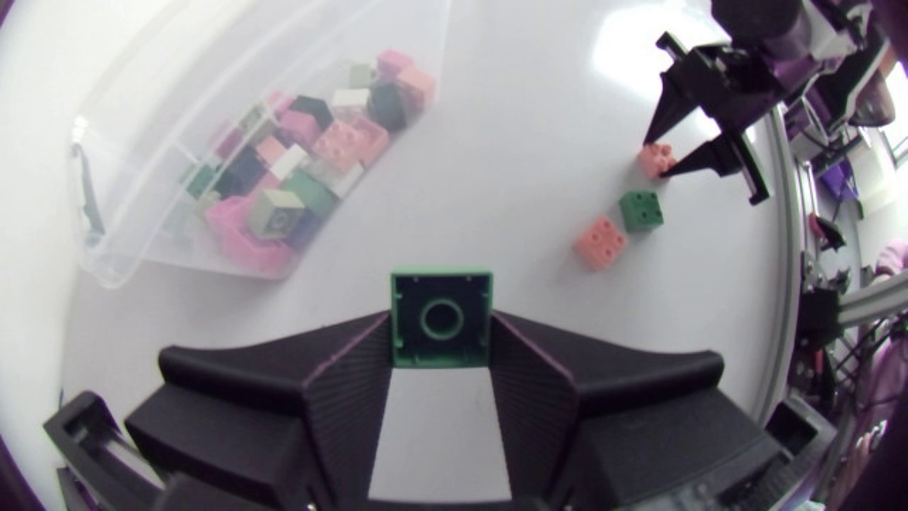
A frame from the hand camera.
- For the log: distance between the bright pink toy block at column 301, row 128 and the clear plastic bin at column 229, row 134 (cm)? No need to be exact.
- Approximately 5 cm.
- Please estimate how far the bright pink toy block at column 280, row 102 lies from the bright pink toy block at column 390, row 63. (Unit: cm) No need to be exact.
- Approximately 9 cm.
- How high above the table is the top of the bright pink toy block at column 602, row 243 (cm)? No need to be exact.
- Approximately 2 cm.
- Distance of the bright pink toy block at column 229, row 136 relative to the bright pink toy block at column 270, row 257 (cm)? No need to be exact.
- Approximately 12 cm.
